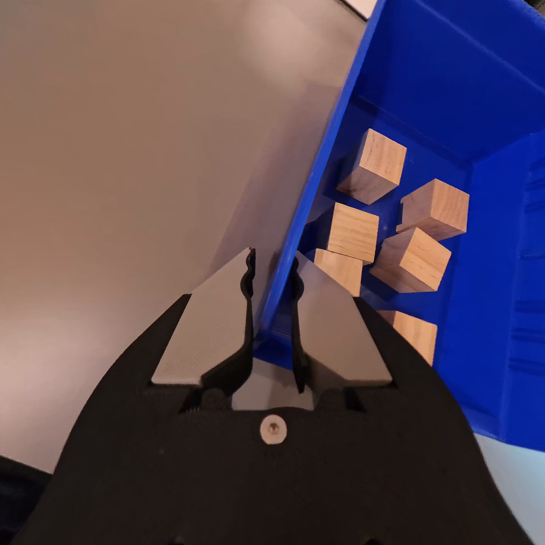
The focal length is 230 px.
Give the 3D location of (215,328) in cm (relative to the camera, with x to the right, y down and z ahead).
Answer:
(-2.0, 1.9, 7.9)

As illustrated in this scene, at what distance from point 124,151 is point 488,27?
0.974 ft

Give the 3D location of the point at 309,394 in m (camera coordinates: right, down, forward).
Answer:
(0.030, 0.100, 0.187)

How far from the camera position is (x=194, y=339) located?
75 mm

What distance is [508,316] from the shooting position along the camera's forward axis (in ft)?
0.60

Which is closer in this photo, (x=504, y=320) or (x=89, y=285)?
(x=89, y=285)

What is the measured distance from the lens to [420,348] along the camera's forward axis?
6.63 inches

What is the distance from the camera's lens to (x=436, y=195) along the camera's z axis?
0.642 ft

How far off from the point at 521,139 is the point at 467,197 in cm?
10.1

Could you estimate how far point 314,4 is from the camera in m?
0.25

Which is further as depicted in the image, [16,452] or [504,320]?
[504,320]

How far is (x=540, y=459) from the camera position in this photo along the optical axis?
231mm

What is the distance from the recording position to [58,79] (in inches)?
6.98

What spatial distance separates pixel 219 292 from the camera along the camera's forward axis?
96 millimetres

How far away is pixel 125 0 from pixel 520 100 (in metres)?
0.36

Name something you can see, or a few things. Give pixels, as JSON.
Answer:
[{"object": "blue bin", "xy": [324, 176]}]

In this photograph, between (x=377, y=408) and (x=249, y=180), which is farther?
(x=249, y=180)

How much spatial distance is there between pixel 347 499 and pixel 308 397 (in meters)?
0.16
